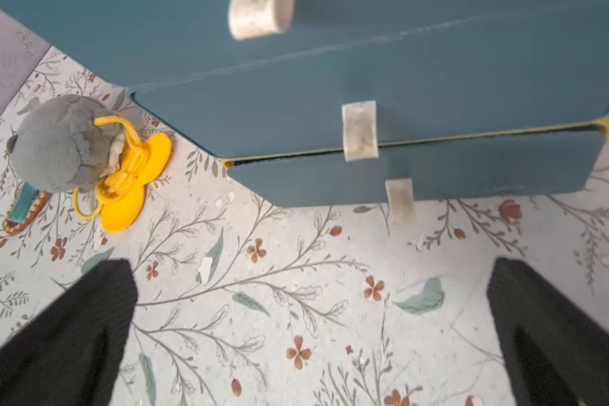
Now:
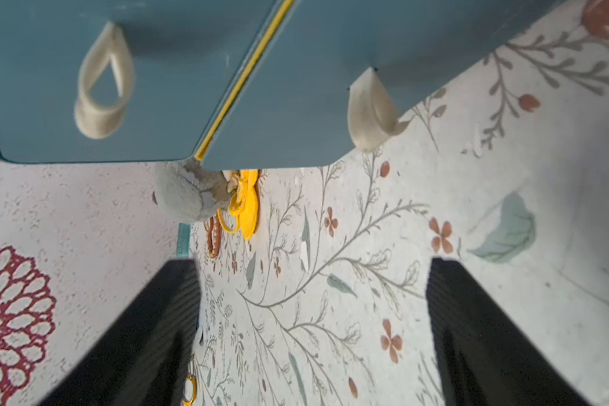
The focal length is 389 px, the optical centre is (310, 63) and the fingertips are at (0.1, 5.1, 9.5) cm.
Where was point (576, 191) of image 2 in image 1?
[473, 287]
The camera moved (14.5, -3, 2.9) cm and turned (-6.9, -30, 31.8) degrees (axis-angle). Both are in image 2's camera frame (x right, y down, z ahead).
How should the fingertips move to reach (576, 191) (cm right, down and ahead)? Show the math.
Same point in image 1: (473, 287)
Lens distortion: small
With the camera's turn undone = (473, 287) rotated by (6.9, 30, -31.8) degrees = (954, 89)
Parallax in x = 954 − 576 = 378 px
Pixels from centre = 954 − 310 = 644 px
Depth = (focal length × move right − pixels from centre × move ahead) / parallax = (389 × 14.5 − 644 × 2.9) / 378 = (5640.5 − 1867.6) / 378 = 3772.9 / 378 = 10.0 cm
Right of the camera ≈ 6.8 cm
Down from the camera ≈ 3.1 cm
Offset = (right, down, depth) − fingertips = (6.8, 3.1, 10.0) − (0.1, 5.1, 9.5) = (6.7, -2.0, 0.5) cm
Would closing now pinch that exact spot? no
